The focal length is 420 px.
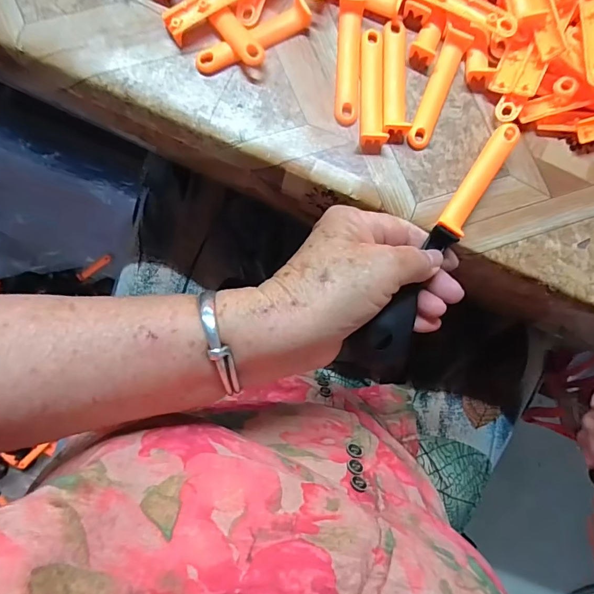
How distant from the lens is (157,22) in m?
0.268

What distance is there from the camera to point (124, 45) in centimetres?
26.5

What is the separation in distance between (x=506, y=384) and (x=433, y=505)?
0.537ft

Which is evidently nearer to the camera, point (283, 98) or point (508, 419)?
point (283, 98)

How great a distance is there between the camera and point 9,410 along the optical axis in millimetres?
180

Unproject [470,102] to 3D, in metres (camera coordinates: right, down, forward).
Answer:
(0.114, -0.127, 0.276)

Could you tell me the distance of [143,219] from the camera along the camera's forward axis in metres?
0.418

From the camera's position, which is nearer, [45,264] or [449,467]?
[449,467]

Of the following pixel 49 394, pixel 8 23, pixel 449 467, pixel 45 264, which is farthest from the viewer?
pixel 45 264

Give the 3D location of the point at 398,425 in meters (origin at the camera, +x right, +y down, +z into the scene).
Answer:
(0.099, 0.126, 0.403)

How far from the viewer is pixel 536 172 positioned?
0.272 m

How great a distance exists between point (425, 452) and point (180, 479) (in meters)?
0.268

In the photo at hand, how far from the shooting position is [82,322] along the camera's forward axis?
19.1 cm

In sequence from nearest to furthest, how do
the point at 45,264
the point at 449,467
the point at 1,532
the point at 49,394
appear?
the point at 1,532, the point at 49,394, the point at 449,467, the point at 45,264

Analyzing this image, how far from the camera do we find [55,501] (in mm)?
160

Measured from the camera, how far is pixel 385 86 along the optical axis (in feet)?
0.890

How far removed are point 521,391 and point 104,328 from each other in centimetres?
39.1

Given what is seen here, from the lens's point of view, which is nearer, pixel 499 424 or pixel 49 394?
pixel 49 394

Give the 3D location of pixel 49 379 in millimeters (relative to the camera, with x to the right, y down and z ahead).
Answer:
(-107, 36, 182)

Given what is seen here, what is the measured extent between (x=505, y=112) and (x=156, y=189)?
0.303 meters

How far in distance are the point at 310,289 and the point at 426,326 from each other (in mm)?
99

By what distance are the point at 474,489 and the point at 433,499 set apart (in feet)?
0.385

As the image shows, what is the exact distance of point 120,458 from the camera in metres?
0.205
